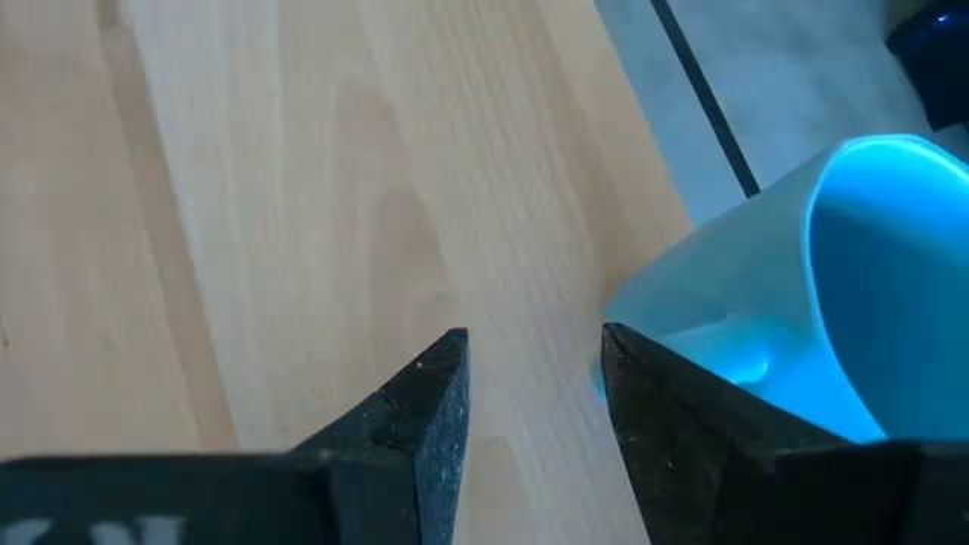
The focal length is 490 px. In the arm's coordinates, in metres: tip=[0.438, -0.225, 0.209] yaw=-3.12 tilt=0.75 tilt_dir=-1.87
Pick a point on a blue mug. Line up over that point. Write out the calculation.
Blue mug: at (803, 288)
Spot straight below the gripper: (461, 388)
Error right in the picture: about 0.048 m
Error up in the picture: about 0.011 m
Picture right, in the arm's axes = (cos(yaw), sin(yaw)) = (cos(-3.12), sin(-3.12)) = (-1.000, -0.022)
Picture up, in the arm's axes = (-sin(yaw), cos(yaw)) = (0.022, -1.000)
Move = error right * picture right + error up * picture up = 0.048 * (-1.000, -0.022) + 0.011 * (0.022, -1.000) = (-0.048, -0.012) m
Target = tip + move = (0.438, -0.225) + (-0.048, -0.012) = (0.390, -0.237) m
Distance to move = sqrt((-0.048)^2 + (-0.012)^2) = 0.049 m
Lined up to begin with (within 0.02 m)? 0.049 >= 0.02, so no
